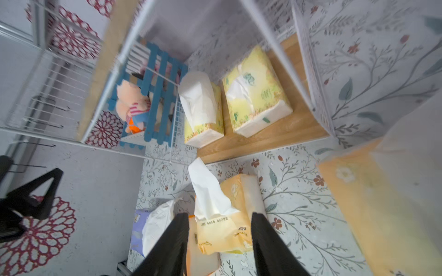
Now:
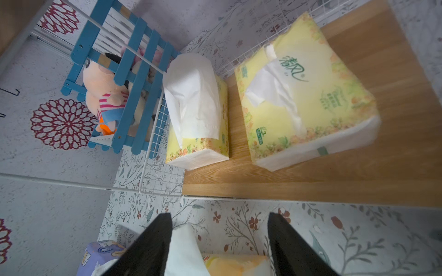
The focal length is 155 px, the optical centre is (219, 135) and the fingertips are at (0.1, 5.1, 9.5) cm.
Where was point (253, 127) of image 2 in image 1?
[232, 112]
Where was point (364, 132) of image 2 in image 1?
[280, 108]
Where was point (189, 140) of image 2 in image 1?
[198, 126]
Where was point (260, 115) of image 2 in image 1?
[235, 105]
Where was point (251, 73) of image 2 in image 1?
[230, 82]
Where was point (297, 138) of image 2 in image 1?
[251, 114]
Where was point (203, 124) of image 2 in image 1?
[206, 114]
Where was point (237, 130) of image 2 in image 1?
[227, 117]
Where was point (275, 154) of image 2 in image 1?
[243, 124]
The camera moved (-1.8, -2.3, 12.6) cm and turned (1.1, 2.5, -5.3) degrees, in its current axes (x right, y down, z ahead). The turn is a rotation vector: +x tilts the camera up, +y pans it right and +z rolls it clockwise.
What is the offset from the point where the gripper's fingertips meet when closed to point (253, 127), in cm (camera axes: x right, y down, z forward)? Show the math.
Same point in image 1: (232, 112)
Lens distortion: small
With the camera's turn undone = (232, 112) rotated by (-1.1, -2.5, 5.3) degrees = (227, 116)
Shift in x = 227 − 253 = -26 px
Pixels from centre = 227 − 219 = 8 px
Depth = (focal length × move right − pixels from centre × move ahead) / shift = (155 × (-1.8) − 8 × 12.6) / (-26) = (-279 − 100.8) / (-26) = -379.8 / (-26) = 14.6 cm
Right of the camera = (x − centre x) × depth / focal length = (253 − 219) × 14.6 / 155 = 3.2 cm
Down from the camera = (y − centre y) × depth / focal length = (127 − 135) × 14.6 / 155 = -0.8 cm
Offset = (right, down, depth) − fingertips = (3.2, -0.8, 14.6) − (0.1, 5.1, 9.5) = (3.1, -5.9, 5.1) cm
Between the fingers? no
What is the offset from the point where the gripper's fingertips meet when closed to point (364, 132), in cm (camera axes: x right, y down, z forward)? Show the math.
Same point in image 1: (280, 108)
Lens distortion: small
With the camera's turn undone = (280, 108) rotated by (-1.1, -2.5, 5.3) degrees = (274, 117)
Shift in x = 274 − 364 = -90 px
Pixels from centre = 274 − 219 = 55 px
Depth = (focal length × move right − pixels from centre × move ahead) / shift = (155 × (-1.8) − 55 × 12.6) / (-90) = (-279 − 693) / (-90) = -972 / (-90) = 10.8 cm
Right of the camera = (x − centre x) × depth / focal length = (364 − 219) × 10.8 / 155 = 10.1 cm
Down from the camera = (y − centre y) × depth / focal length = (132 − 135) × 10.8 / 155 = -0.2 cm
Offset = (right, down, depth) − fingertips = (10.1, -0.2, 10.8) − (0.1, 5.1, 9.5) = (10.0, -5.3, 1.3) cm
Between the fingers? no
